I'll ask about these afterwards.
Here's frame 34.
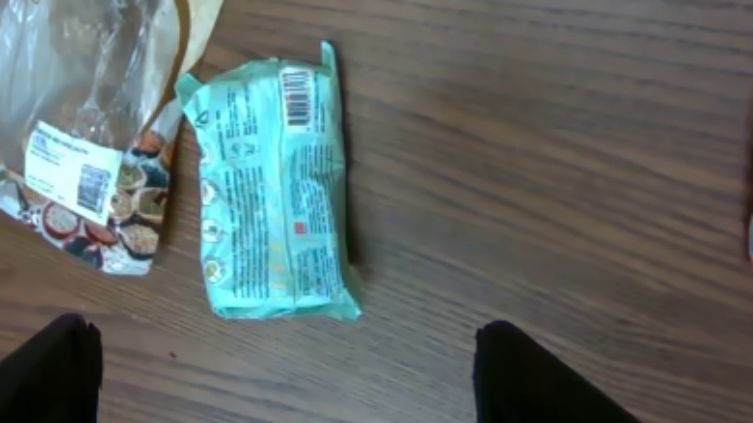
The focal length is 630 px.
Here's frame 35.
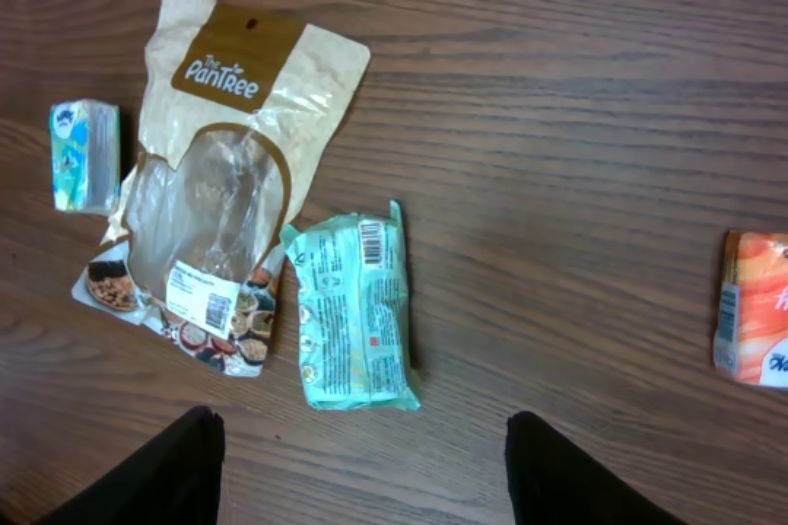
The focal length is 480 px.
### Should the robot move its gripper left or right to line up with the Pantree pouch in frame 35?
left

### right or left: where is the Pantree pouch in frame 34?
left

